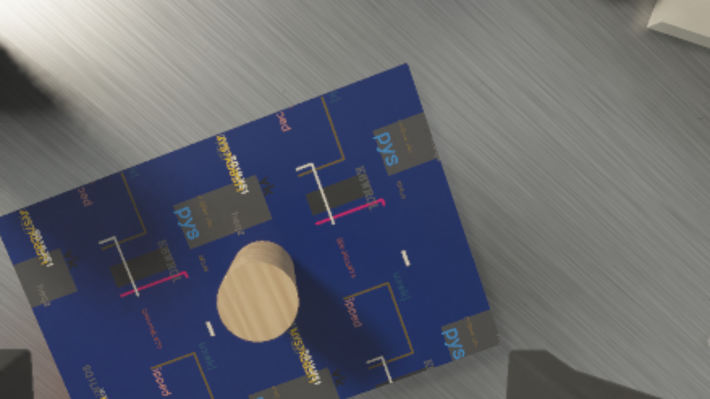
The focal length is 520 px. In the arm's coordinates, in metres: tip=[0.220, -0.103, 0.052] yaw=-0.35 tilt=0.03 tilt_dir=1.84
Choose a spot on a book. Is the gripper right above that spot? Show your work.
Book: pixel (178, 238)
Spot straight below the gripper: (274, 307)
Error right in the image: about -0.044 m
Error up in the image: about 0.017 m
Image right, in the arm's axes = (cos(yaw), sin(yaw)) = (cos(-0.35), sin(-0.35)) = (0.939, -0.343)
Image up, in the arm's axes = (-sin(yaw), cos(yaw)) = (0.343, 0.939)
Move = error right * image right + error up * image up = -0.044 * (0.939, -0.343) + 0.017 * (0.343, 0.939) = (-0.035, 0.031) m
Goal = tip + move = (0.220, -0.103) + (-0.035, 0.031) = (0.185, -0.072) m
Length of the move = sqrt((-0.035)^2 + 0.031^2) = 0.047 m
Lined up (within 0.02 m)? 0.047 >= 0.02, so no
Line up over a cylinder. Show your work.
Cylinder: pixel (259, 293)
Spot straight below the gripper: (274, 307)
Error right in the image: about -0.005 m
Error up in the image: about 0.006 m
Image right, in the arm's axes = (cos(yaw), sin(yaw)) = (cos(-0.35), sin(-0.35)) = (0.939, -0.343)
Image up, in the arm's axes = (-sin(yaw), cos(yaw)) = (0.343, 0.939)
Move = error right * image right + error up * image up = -0.005 * (0.939, -0.343) + 0.006 * (0.343, 0.939) = (-0.003, 0.007) m
Goal = tip + move = (0.220, -0.103) + (-0.003, 0.007) = (0.217, -0.096) m
Length of the move = sqrt((-0.003)^2 + 0.007^2) = 0.008 m
Lined up before the move (within 0.02 m)? 0.008 < 0.02, so yes
